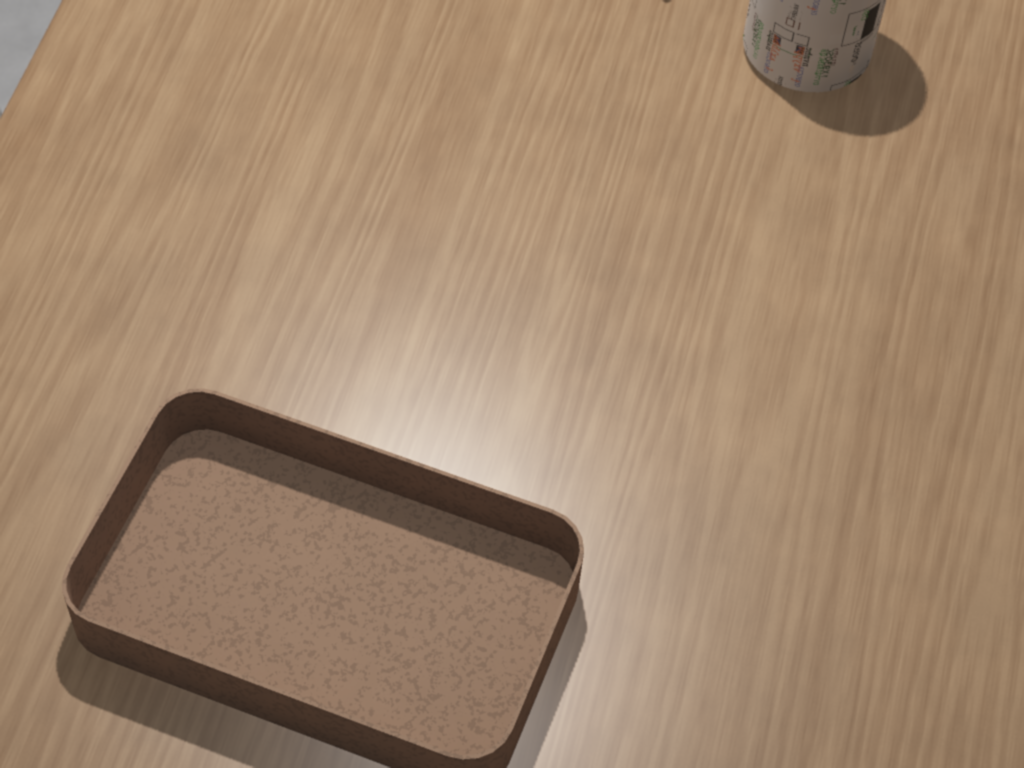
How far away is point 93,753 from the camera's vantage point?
1.018 meters

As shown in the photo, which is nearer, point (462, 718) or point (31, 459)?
point (462, 718)

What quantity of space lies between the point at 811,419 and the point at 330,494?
26.7 cm

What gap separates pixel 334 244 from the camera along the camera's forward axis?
46.99 inches

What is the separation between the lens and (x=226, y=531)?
1085mm

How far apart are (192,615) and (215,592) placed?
17mm

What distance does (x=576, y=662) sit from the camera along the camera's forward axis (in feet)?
3.461

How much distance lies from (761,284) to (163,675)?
40.7 centimetres

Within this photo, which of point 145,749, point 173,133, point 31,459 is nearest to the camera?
point 145,749

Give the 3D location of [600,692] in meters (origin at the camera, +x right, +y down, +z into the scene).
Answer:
(0.045, 0.156, 1.046)

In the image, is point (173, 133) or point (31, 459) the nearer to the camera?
point (31, 459)

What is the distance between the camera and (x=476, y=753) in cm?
102.2

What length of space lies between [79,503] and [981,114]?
1.932ft

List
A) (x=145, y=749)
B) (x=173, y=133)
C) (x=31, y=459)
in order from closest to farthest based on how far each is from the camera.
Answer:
(x=145, y=749) < (x=31, y=459) < (x=173, y=133)

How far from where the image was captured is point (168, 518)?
42.83 inches

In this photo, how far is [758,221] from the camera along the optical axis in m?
1.214

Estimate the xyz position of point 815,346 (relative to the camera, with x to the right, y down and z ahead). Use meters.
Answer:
(0.171, -0.021, 1.167)

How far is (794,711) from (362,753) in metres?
0.218

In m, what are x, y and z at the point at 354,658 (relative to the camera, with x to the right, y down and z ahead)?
(-0.080, 0.139, 1.048)

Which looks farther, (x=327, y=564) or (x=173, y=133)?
(x=173, y=133)

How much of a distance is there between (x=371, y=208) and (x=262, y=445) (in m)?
0.174

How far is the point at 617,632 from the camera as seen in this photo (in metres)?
1.065

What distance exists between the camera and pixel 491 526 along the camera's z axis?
1090 millimetres
